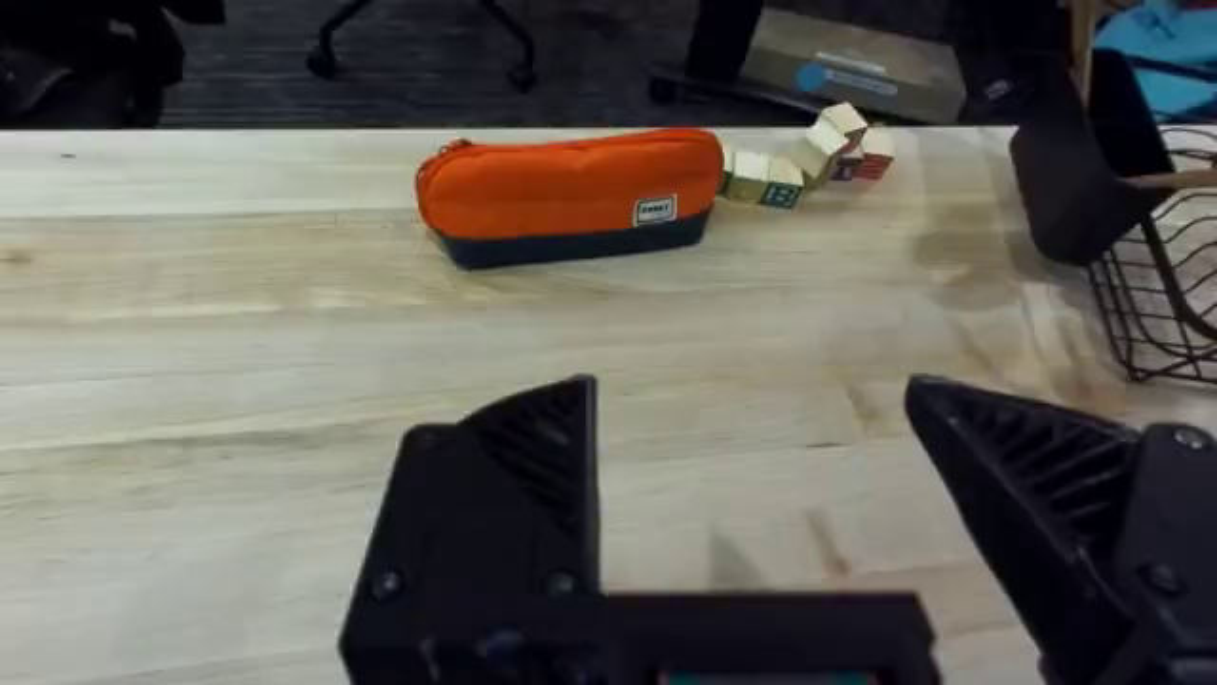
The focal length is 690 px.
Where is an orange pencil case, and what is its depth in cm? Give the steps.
Position in the image: (605, 196)
Opposite edges: (419, 207), (716, 190)
Span in the image = sqrt((716 - 419)^2 + (207 - 190)^2) = 297 px
Actual span ≈ 22.7 cm
Distance = focal length * actual span / span in the image = 690 * 22.7 / 297 = 52.7 cm
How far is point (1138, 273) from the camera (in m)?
0.623
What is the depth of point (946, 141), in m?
0.682
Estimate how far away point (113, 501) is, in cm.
42.3
